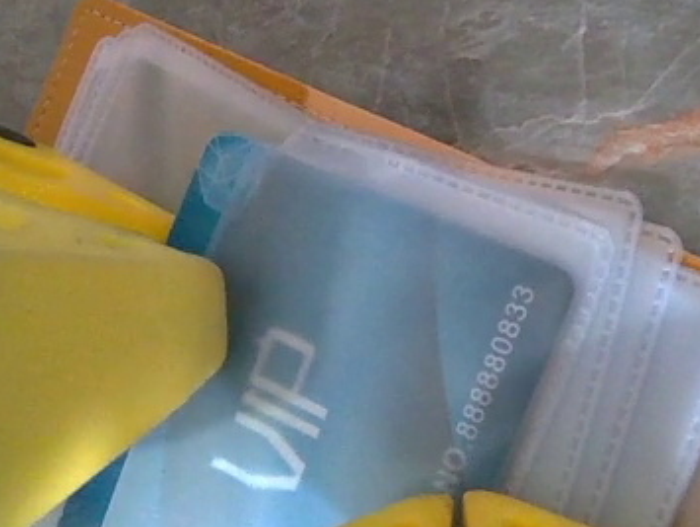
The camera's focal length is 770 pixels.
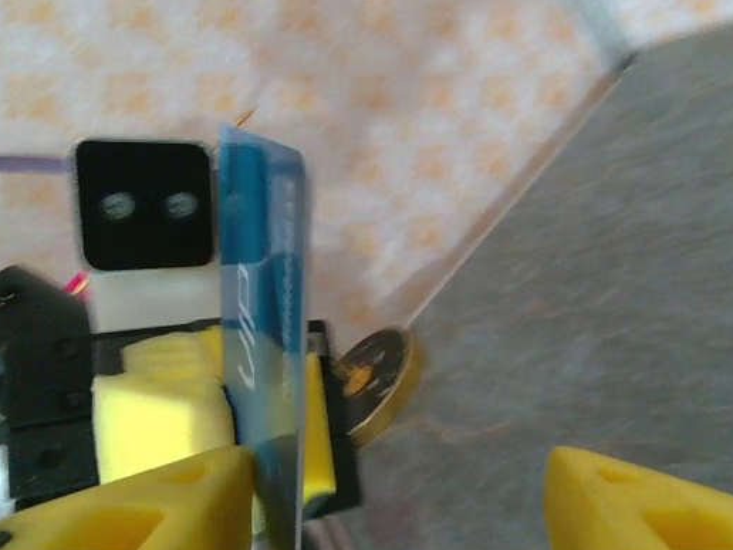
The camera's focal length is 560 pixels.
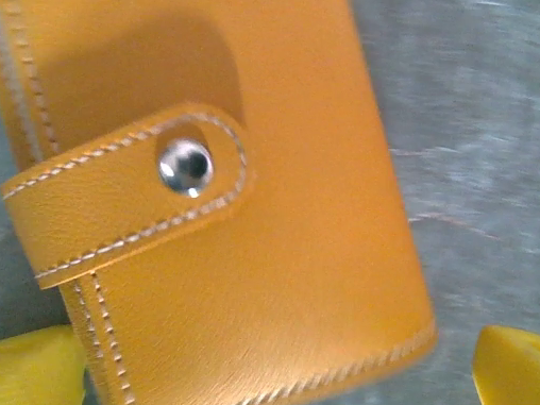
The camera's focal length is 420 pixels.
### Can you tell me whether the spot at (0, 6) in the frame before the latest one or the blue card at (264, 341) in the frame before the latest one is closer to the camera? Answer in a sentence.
Depth-wise, of the spot at (0, 6) in the frame before the latest one and the blue card at (264, 341) in the frame before the latest one, the nearer is the blue card at (264, 341) in the frame before the latest one.

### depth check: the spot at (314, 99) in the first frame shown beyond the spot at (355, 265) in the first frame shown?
Yes

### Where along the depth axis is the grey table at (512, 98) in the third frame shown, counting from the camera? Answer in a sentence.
The grey table at (512, 98) in the third frame shown appears at a camera distance of 119 millimeters.

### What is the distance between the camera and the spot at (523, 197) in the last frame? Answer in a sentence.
The depth at the spot at (523, 197) in the last frame is 120 millimeters.

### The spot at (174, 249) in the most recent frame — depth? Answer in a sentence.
The spot at (174, 249) in the most recent frame appears at a camera distance of 77 millimeters.

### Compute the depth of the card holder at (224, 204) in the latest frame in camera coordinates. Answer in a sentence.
The camera sees the card holder at (224, 204) in the latest frame at a depth of 73 millimeters.

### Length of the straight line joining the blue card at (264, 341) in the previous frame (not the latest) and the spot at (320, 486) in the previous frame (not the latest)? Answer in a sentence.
Measured point to point, the blue card at (264, 341) in the previous frame (not the latest) and the spot at (320, 486) in the previous frame (not the latest) are 55 millimeters apart.

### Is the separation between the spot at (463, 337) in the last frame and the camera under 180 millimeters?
Yes

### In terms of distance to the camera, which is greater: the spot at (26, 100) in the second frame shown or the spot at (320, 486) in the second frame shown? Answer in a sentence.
Comparing the spot at (26, 100) in the second frame shown with the spot at (320, 486) in the second frame shown, the object at greater depth is the spot at (26, 100) in the second frame shown.

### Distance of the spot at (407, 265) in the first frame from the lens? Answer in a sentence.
The spot at (407, 265) in the first frame is at a depth of 97 millimeters.

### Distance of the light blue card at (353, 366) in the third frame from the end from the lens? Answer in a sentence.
The light blue card at (353, 366) in the third frame from the end appears at a camera distance of 99 millimeters.

